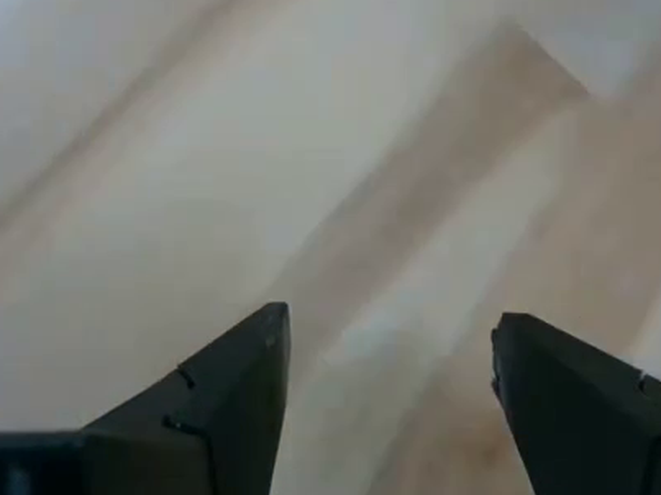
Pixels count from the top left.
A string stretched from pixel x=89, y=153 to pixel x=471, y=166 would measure 9.5 centimetres.
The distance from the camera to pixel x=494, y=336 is 10.8 centimetres.
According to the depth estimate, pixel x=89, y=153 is 12.2 centimetres from the camera.
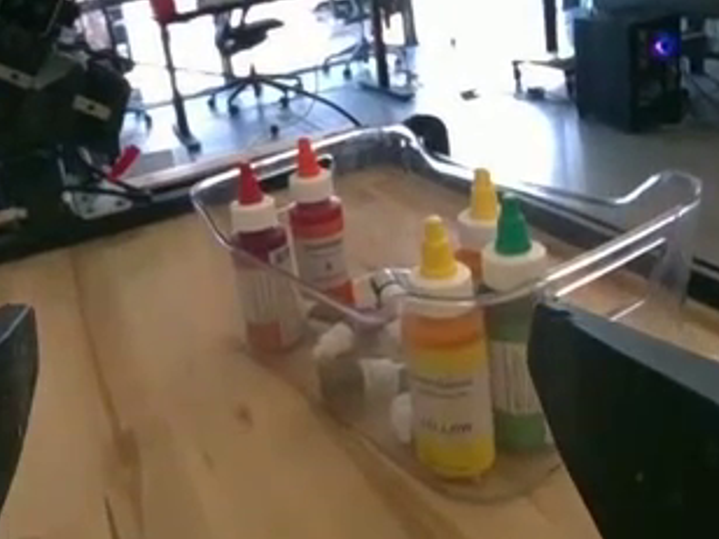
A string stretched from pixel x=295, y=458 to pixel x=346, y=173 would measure 46.5 centimetres.
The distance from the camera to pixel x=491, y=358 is 34.7 centimetres.
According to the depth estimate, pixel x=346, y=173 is 81.1 centimetres from the camera.
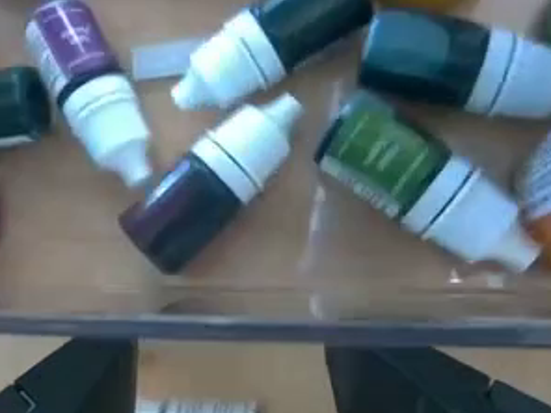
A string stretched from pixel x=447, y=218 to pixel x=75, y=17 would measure 10.0 centimetres.
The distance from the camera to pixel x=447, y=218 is 13.2 centimetres.
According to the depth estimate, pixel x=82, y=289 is 15.4 centimetres from the camera.
